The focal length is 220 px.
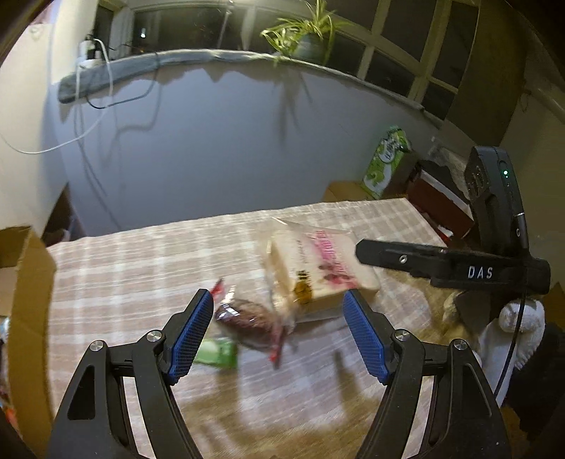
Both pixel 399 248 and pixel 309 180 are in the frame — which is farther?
pixel 309 180

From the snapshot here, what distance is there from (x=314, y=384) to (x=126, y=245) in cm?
23.5

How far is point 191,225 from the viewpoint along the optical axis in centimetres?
24.2

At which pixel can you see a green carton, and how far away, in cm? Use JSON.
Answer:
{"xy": [386, 162], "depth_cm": 74.5}

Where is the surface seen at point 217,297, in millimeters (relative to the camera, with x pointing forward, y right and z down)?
(177, -53, 55)

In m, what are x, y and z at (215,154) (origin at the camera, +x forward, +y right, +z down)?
(0.591, -0.184, -0.235)

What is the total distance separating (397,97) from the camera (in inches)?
24.69

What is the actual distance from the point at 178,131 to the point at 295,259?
0.526 m

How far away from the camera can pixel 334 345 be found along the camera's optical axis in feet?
0.581

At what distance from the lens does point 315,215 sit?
296 mm

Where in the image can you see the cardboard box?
[25, 300]

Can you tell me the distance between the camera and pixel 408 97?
143.5 cm

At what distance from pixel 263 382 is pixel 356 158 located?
84.3 cm

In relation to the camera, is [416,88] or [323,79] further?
[416,88]

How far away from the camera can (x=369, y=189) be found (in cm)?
85.8

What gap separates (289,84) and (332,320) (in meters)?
0.591

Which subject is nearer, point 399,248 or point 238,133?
point 399,248

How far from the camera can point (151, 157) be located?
51.3cm

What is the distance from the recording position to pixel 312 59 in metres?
0.467

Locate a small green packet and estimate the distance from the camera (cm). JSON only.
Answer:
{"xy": [217, 351], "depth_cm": 15.2}
